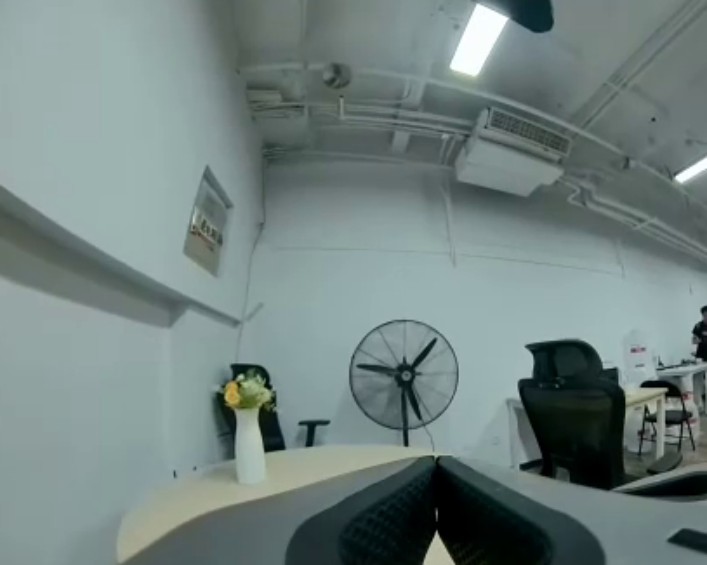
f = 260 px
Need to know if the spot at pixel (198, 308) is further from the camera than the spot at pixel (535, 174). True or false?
False.
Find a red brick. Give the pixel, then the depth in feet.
Red brick not visible.
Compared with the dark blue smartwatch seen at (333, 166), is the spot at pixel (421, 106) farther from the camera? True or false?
Dark blue smartwatch not found.
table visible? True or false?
True.
